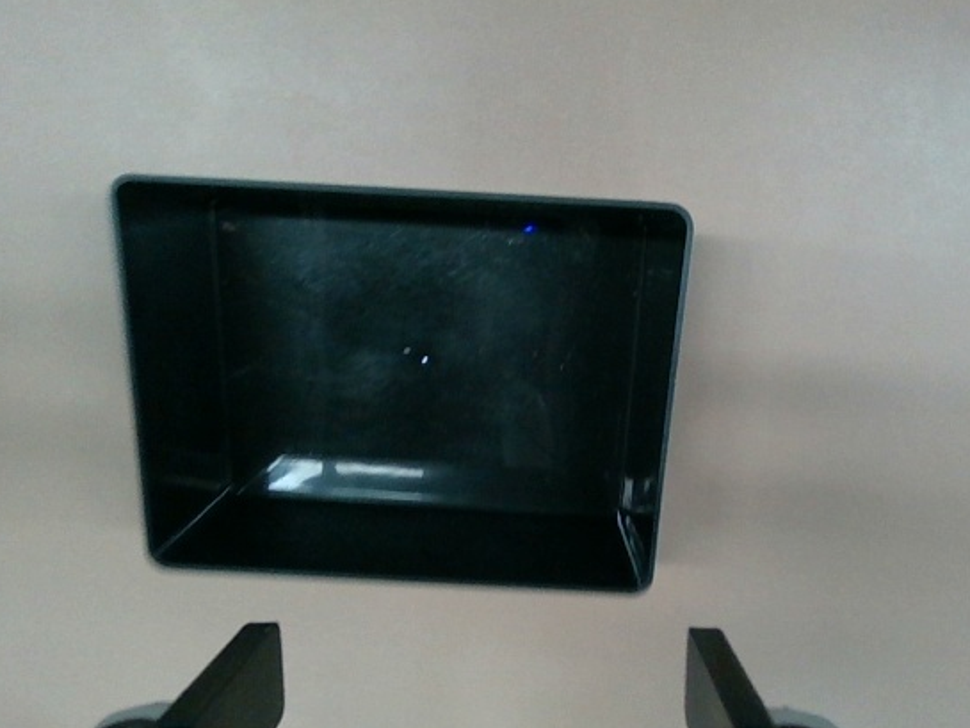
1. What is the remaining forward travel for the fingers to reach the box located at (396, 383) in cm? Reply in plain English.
It's 34.4cm.
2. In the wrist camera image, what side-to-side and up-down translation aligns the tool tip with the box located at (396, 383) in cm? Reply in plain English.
It needs 8.8cm to the left and 2.8cm up.
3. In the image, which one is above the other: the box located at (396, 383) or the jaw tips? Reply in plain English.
The box located at (396, 383) appears above the jaw tips in the image.
